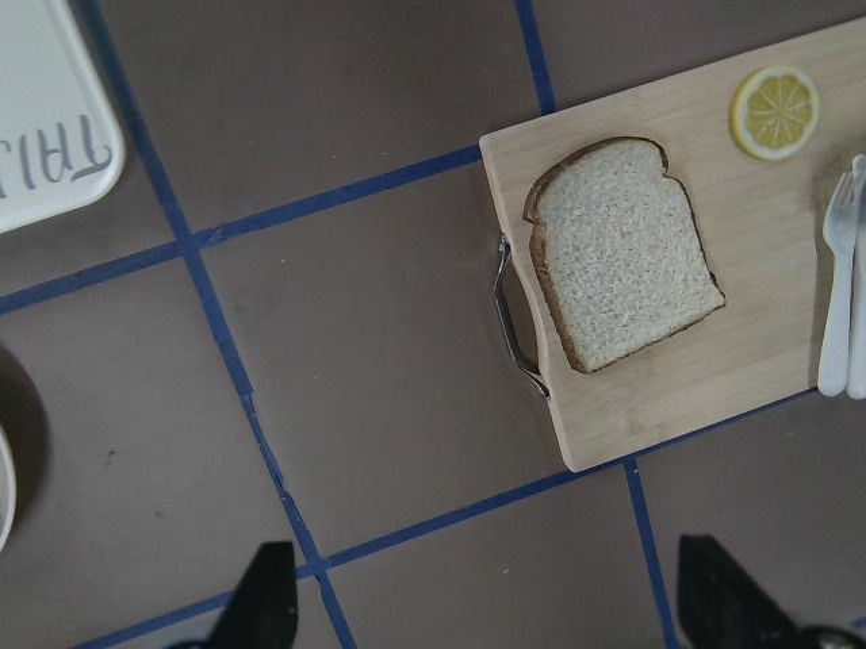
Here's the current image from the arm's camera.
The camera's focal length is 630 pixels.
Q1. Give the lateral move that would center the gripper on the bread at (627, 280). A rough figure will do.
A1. 111 mm right or so.

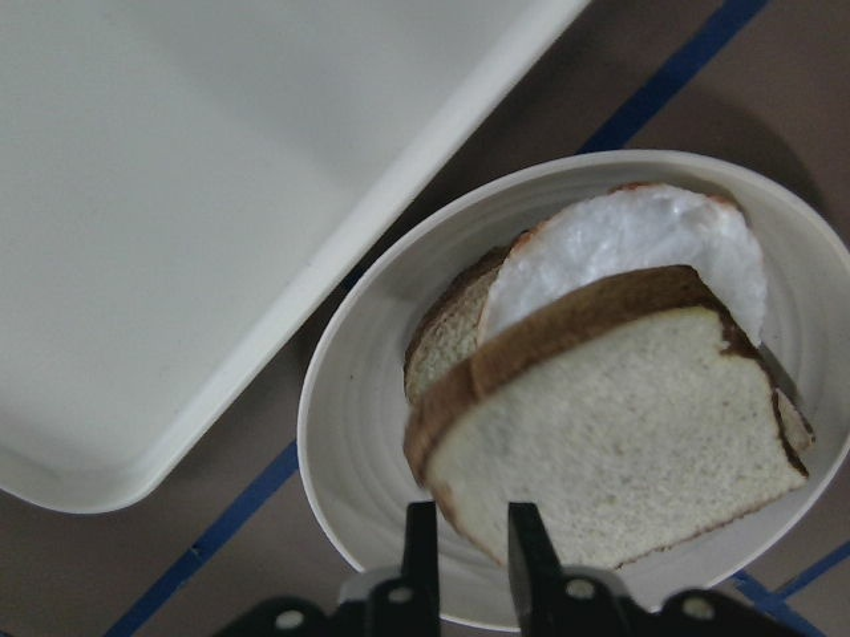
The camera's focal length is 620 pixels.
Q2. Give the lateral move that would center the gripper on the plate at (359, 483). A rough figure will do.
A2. 37 mm left or so.

